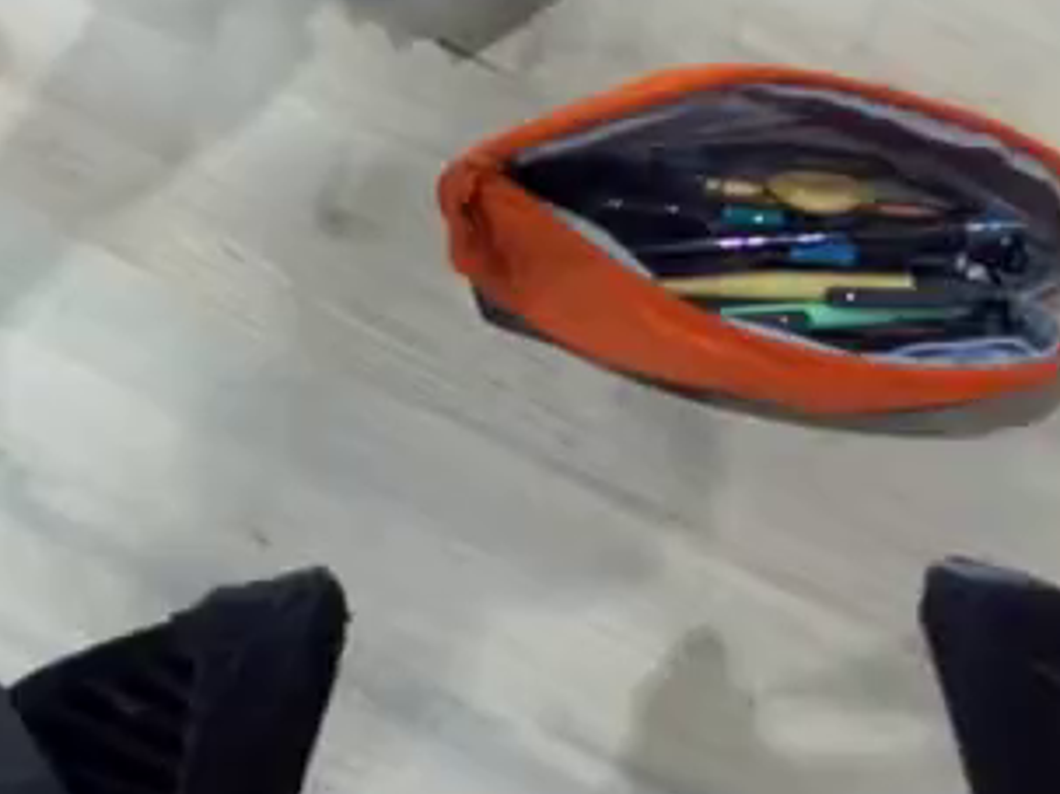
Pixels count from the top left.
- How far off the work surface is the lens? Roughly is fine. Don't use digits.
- forty-nine centimetres
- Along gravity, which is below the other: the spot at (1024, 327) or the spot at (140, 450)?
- the spot at (140, 450)
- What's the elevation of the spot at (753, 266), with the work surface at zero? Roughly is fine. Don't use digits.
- four centimetres
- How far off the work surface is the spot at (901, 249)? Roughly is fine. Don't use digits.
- four centimetres
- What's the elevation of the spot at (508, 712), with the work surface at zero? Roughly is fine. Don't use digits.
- zero centimetres
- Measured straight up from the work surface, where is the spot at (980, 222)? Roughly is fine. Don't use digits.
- five centimetres
